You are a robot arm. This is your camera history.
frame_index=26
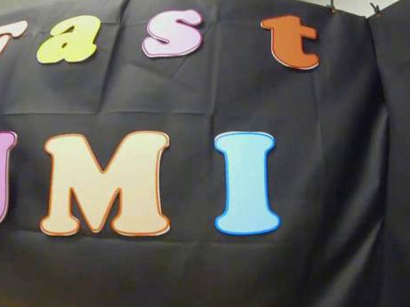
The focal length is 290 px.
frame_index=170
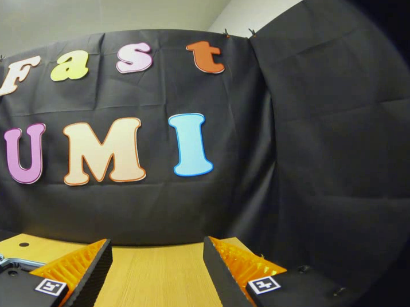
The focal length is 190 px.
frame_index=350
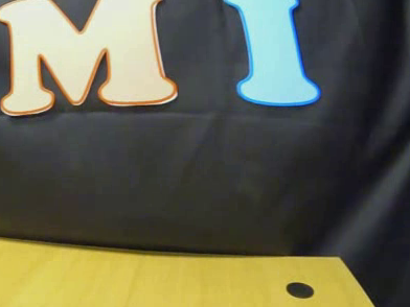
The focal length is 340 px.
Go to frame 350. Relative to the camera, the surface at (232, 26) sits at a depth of 0.681 meters.
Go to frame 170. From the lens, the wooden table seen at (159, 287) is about 0.408 meters away.
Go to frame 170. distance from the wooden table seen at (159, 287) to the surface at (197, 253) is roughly 0.260 meters
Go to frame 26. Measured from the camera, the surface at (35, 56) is 0.842 meters away.
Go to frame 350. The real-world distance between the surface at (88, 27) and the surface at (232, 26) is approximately 0.301 meters.
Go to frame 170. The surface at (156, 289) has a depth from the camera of 0.394 meters.
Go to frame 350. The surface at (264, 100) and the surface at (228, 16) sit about 0.217 meters from each other.
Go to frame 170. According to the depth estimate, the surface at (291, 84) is 0.844 meters from the camera.
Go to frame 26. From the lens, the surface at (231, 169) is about 0.766 meters away.
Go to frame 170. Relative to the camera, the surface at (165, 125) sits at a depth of 0.803 meters.
